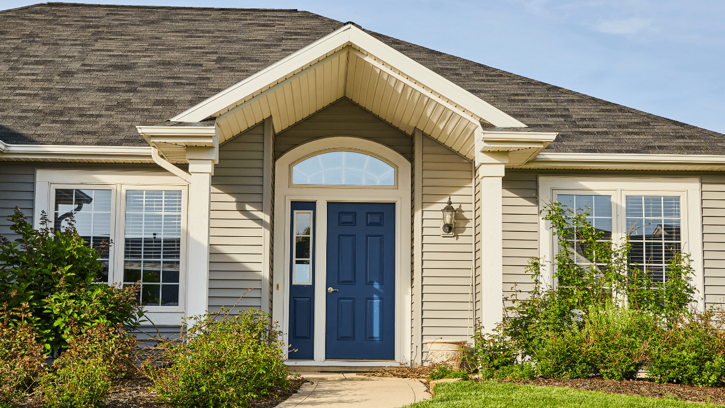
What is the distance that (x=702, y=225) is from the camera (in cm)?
688

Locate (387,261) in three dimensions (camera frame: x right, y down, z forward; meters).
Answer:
(0.31, 0.72, 7.23)

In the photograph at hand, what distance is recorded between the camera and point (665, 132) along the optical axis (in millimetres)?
7184

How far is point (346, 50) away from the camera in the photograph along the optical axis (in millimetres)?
6117

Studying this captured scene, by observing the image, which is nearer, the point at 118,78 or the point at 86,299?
the point at 86,299

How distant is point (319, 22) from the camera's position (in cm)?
904

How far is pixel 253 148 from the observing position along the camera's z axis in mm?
6785

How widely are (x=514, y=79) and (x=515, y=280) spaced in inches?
118

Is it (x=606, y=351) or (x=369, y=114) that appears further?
(x=369, y=114)

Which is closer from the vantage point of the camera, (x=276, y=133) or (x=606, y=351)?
(x=606, y=351)

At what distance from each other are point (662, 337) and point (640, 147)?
2.45 meters

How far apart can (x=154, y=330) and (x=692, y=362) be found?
18.1 feet

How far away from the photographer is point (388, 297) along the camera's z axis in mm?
7168

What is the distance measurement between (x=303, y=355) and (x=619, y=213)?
13.6ft

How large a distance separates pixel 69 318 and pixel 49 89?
3.67 m

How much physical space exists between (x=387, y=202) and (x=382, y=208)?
0.36 feet

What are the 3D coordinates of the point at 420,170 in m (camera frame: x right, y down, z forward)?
(0.71, -0.40, 7.04)

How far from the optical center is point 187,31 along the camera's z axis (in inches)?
348

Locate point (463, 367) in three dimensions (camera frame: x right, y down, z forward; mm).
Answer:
(1121, 1821, 6449)

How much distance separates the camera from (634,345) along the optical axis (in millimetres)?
5285

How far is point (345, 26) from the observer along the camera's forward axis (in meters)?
5.91
